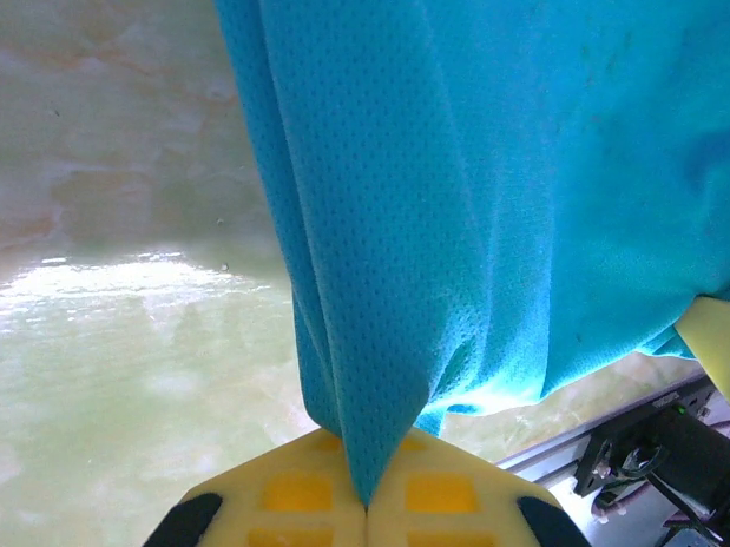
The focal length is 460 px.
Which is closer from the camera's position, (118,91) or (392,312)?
(392,312)

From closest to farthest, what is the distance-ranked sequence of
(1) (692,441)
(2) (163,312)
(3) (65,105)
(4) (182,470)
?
(3) (65,105), (2) (163,312), (4) (182,470), (1) (692,441)

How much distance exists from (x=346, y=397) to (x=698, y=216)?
0.513 ft

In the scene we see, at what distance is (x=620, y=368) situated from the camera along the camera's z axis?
1.066 feet

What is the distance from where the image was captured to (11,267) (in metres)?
0.104

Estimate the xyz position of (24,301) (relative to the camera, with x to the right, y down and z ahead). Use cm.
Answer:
(-8.1, 0.7, 10.8)

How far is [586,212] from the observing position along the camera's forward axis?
6.06 inches

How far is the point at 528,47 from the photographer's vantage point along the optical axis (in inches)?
4.88

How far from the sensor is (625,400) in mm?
362

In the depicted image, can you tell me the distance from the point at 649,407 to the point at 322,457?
407mm

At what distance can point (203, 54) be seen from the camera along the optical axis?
0.106 meters

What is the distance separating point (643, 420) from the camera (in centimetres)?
37.7

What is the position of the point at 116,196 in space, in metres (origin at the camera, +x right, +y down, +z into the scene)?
(-0.059, -0.018, 0.109)

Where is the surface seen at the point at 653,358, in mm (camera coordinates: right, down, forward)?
(222, 66, 355)

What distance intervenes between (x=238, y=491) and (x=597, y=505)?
18.75 inches

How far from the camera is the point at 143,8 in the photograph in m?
0.097

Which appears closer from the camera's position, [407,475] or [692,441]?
[407,475]

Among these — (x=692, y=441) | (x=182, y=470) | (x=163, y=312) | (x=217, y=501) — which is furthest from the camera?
(x=692, y=441)

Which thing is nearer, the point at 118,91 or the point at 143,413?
the point at 118,91

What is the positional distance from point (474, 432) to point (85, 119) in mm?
228

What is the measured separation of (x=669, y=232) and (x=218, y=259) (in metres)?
0.152

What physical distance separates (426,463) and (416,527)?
0.051 ft

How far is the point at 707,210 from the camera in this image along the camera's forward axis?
0.535 ft
